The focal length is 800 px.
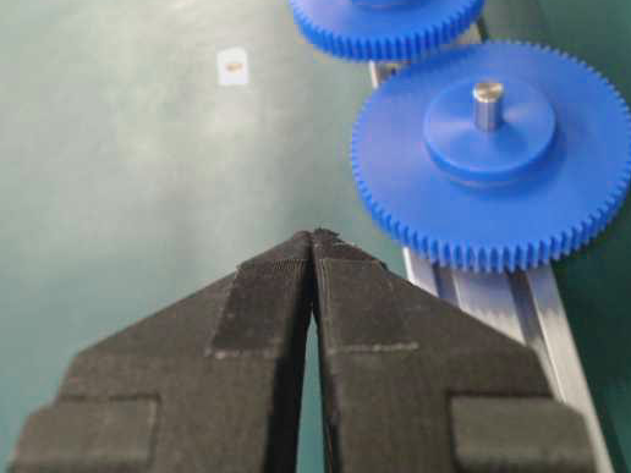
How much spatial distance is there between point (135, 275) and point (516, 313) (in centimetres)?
18.5

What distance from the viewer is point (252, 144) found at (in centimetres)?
42.8

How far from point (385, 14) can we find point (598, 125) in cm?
11.1

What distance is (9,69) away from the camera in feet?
1.65

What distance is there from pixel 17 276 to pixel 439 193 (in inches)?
8.74

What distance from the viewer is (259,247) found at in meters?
0.39

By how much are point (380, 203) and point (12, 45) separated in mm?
311

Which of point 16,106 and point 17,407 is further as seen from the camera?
point 16,106

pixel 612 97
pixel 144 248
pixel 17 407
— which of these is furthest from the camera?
pixel 144 248

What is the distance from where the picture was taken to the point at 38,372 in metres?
0.37

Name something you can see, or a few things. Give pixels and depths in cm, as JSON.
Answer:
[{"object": "larger gear", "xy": [494, 152], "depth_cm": 32.0}]

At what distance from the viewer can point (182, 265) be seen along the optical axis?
15.43 inches

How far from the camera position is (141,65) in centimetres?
48.1

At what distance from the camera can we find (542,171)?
32.2 cm

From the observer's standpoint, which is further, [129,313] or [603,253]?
[129,313]

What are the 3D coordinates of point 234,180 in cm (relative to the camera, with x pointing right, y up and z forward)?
(-4.3, 2.9, 41.7)

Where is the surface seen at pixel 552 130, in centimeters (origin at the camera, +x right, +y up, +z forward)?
(9.6, 4.3, 32.2)

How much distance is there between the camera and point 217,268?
388 mm
